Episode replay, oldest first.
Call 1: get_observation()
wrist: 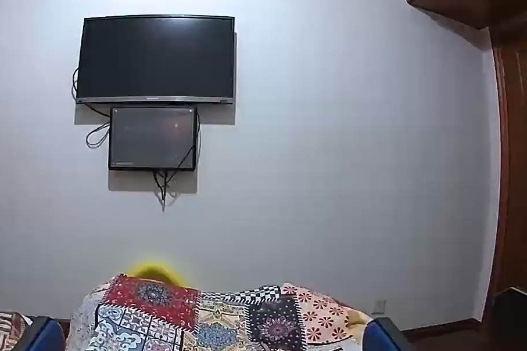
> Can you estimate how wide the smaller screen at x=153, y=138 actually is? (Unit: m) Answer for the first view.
0.38 metres.
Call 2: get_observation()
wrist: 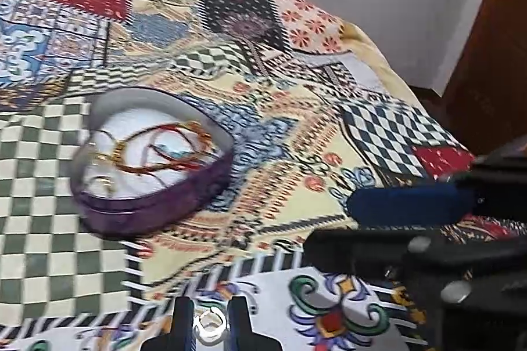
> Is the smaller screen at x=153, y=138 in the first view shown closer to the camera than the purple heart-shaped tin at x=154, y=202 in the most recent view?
No.
